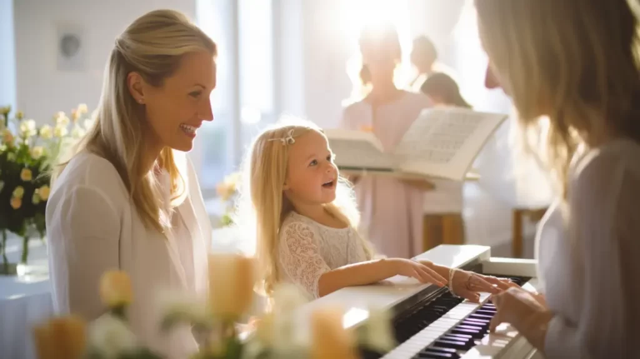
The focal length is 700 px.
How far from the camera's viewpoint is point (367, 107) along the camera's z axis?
323 centimetres

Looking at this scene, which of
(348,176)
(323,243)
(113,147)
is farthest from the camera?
(348,176)

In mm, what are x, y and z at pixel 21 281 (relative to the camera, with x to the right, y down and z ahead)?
(-1048, 357, 2445)

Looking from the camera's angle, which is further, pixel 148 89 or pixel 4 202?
pixel 4 202

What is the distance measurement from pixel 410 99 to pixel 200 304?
105 inches

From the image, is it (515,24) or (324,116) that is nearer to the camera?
(515,24)

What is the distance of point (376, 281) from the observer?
1663 mm

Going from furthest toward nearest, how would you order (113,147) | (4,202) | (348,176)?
1. (348,176)
2. (4,202)
3. (113,147)

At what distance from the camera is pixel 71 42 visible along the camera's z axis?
3609mm

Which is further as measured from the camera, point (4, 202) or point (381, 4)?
point (381, 4)

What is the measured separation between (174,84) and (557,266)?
0.98 meters

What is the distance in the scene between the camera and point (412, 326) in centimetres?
140

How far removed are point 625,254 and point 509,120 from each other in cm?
505

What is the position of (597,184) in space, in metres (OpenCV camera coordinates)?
(0.40, 0.01, 1.00)

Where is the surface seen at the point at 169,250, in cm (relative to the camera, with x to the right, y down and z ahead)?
(-36, 17, 165)

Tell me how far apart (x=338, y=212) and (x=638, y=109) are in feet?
4.05

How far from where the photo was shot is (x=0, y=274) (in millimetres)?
2553

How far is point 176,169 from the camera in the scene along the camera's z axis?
6.26ft

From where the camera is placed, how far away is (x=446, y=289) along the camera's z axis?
1711 millimetres

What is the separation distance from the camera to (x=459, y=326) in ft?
4.61

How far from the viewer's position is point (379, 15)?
5566mm

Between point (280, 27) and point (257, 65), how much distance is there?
350 mm

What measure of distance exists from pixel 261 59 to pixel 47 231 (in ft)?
12.6
